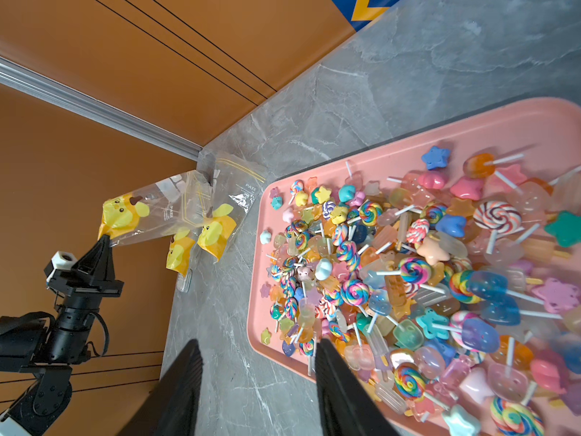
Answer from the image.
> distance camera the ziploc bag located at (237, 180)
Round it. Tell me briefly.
52 cm or so.
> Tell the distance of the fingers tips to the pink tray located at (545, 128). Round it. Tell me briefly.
My estimate: 28 cm.
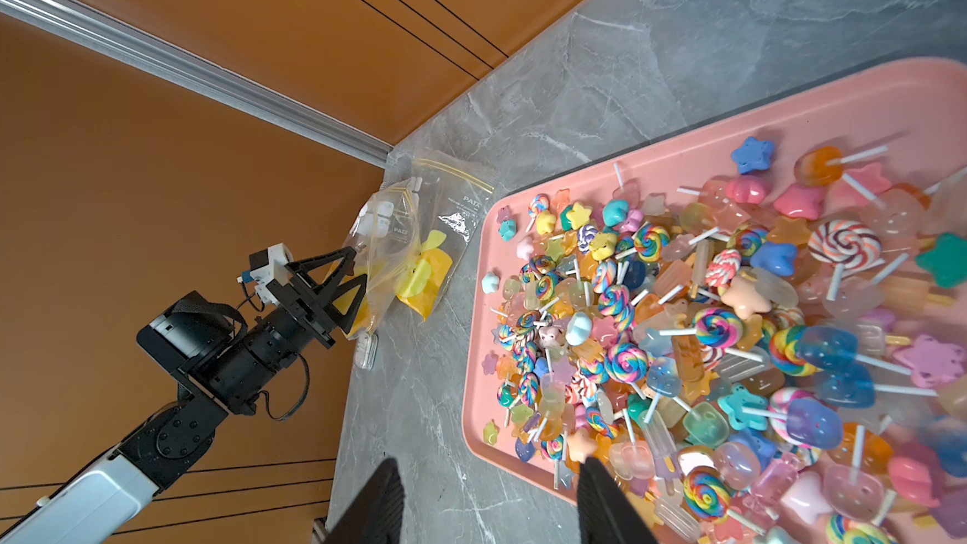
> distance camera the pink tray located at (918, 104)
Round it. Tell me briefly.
20 cm or so.
